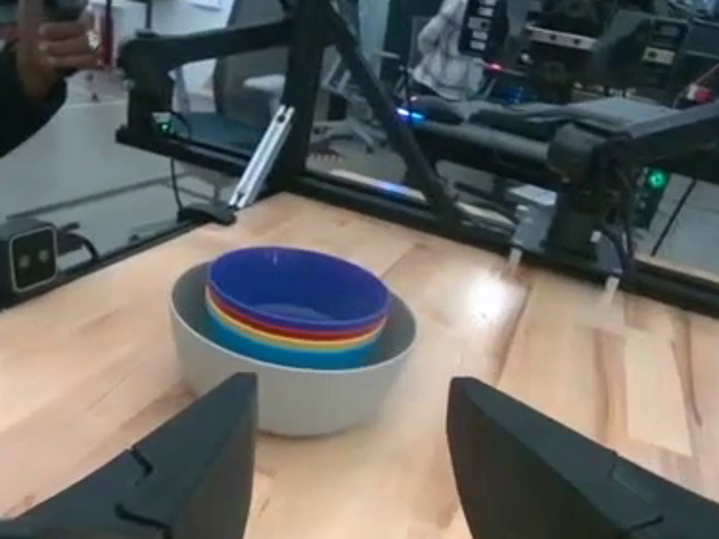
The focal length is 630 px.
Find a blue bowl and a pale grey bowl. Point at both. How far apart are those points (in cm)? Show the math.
Blue bowl: at (294, 288), depth ≈ 43.6 cm
Pale grey bowl: at (315, 403), depth ≈ 34.8 cm
Difference in the image plane ≈ 6.6 cm
Depth difference = 43.6 - 34.8 = 8.8 cm
Straight-line distance = √(difference in the image plane² + depth difference²) = √(6.6² + 8.8²) = 11.0 cm
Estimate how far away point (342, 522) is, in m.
0.319
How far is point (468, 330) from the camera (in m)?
0.539
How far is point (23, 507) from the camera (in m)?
0.294
